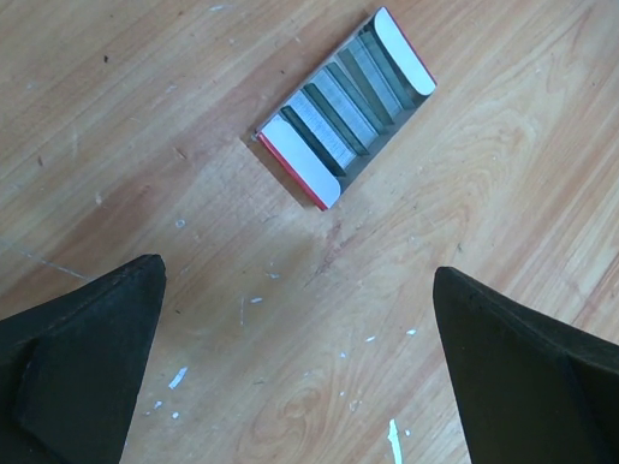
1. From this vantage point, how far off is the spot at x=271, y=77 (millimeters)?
Roughly 168 mm.
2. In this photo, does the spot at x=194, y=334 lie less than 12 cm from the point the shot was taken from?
No.
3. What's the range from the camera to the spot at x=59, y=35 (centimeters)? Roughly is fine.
Roughly 14 cm.
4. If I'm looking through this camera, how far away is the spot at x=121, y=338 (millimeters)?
Roughly 118 mm.
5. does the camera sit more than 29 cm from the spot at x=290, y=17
No.
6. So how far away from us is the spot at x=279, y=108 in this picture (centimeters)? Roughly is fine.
Roughly 17 cm.
